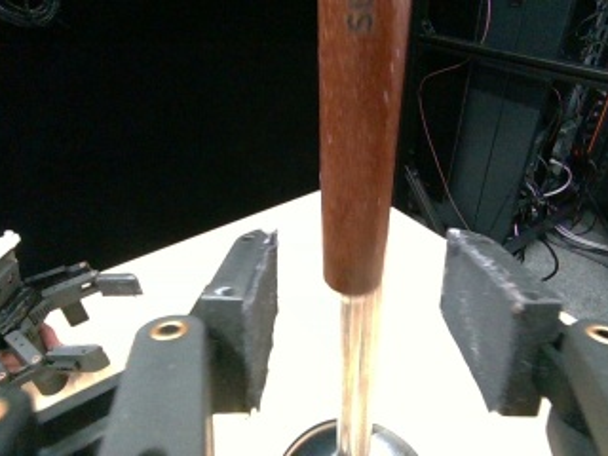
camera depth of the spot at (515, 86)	1213 millimeters
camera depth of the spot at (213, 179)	1196 millimeters
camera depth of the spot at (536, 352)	69 millimeters
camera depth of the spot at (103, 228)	1068 millimeters
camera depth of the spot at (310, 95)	1275 millimeters
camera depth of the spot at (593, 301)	1385 millimeters
